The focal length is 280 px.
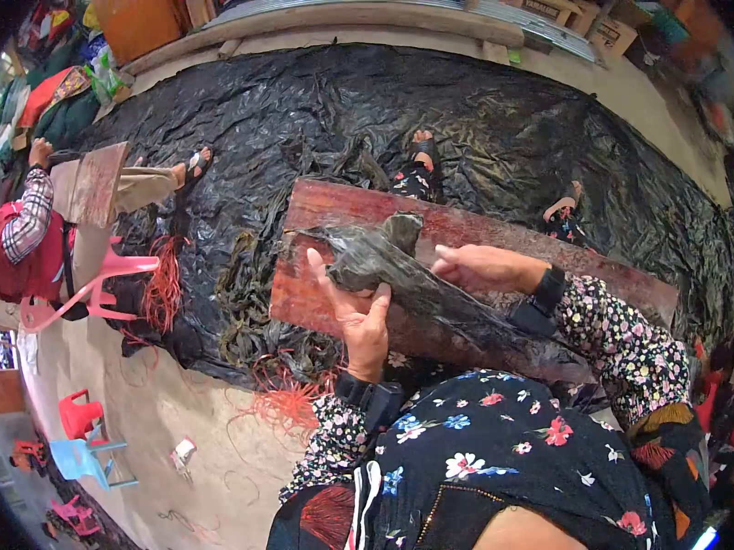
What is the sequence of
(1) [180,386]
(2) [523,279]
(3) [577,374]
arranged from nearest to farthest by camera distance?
1. (2) [523,279]
2. (3) [577,374]
3. (1) [180,386]

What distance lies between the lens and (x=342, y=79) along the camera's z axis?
3.161 ft

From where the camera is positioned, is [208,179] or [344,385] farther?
[208,179]

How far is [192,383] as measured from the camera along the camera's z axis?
0.894 meters

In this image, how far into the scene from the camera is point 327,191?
454mm

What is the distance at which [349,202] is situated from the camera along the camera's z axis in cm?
45.1

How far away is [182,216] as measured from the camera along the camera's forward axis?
975 mm

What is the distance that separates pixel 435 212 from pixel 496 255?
132 mm

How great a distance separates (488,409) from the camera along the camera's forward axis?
0.894 feet

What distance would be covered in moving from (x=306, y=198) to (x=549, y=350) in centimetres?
48.5

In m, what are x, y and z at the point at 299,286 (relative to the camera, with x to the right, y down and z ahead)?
(-0.115, 0.020, 0.468)

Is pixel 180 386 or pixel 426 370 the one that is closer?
pixel 426 370

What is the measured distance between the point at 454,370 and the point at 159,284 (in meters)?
1.127

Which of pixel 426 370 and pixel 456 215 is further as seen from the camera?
pixel 426 370

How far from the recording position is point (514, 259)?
325mm

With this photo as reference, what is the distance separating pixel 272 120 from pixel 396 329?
995 mm

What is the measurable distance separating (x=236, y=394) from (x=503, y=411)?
906 millimetres

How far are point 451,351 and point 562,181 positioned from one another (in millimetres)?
863

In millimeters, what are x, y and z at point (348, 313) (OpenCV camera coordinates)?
(-22, 46, 332)

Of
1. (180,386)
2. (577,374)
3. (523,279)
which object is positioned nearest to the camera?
(523,279)

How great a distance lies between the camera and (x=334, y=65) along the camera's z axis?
0.963 metres

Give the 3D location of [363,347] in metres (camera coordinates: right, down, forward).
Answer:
(-0.004, 0.086, 0.326)

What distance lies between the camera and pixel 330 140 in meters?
0.922
